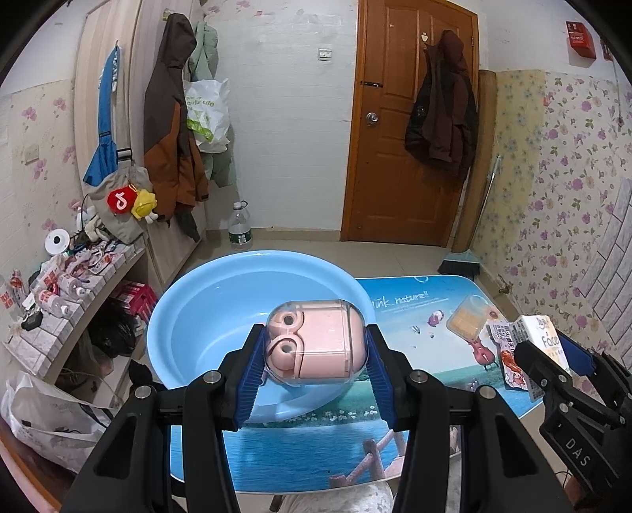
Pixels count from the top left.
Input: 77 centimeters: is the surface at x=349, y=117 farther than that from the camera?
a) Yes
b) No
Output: a
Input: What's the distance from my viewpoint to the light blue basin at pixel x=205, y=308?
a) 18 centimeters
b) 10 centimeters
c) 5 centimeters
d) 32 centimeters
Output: d
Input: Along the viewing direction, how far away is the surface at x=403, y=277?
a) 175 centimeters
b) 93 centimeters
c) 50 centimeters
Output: c
